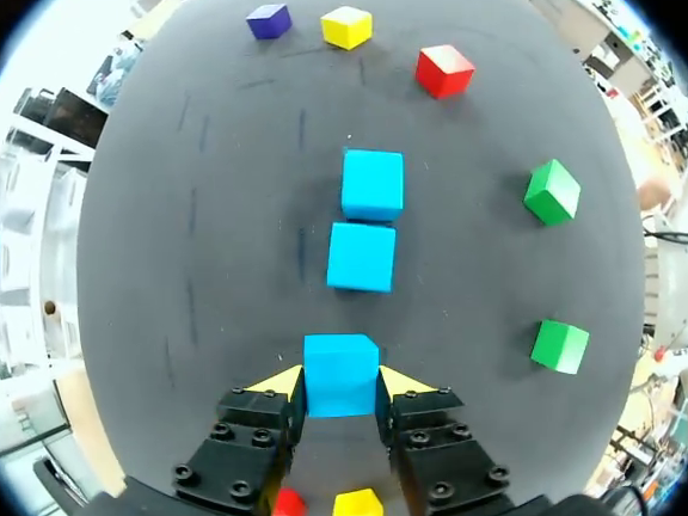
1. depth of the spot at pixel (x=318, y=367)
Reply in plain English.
Estimated at 0.091 m.
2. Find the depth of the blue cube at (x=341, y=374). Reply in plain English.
Depth: 0.091 m.
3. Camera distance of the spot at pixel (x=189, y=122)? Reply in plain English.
0.167 m.
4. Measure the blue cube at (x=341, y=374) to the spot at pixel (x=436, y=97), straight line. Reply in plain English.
That's roughly 0.189 m.
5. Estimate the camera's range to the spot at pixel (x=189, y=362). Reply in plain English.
The spot at pixel (x=189, y=362) sits about 0.148 m away.
